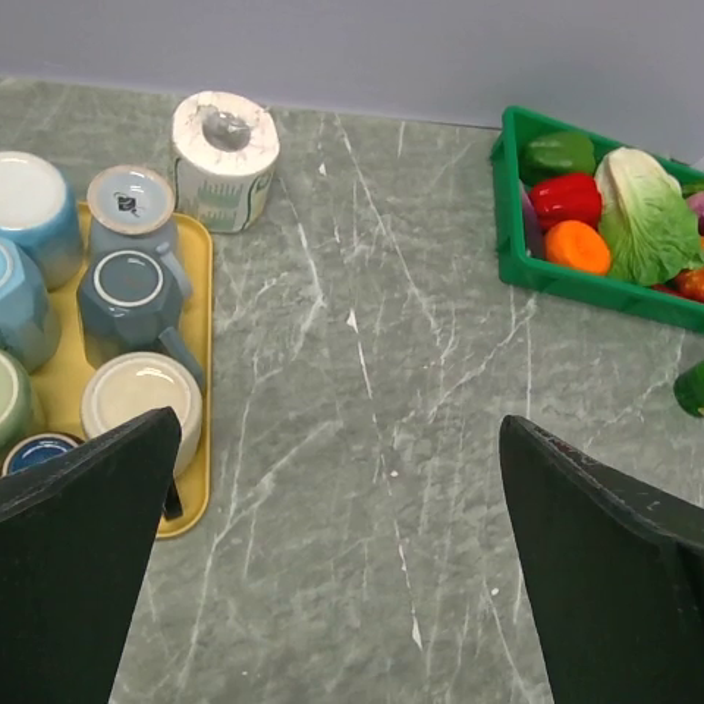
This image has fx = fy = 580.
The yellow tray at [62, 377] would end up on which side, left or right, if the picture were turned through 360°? left
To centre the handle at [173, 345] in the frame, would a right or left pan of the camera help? left
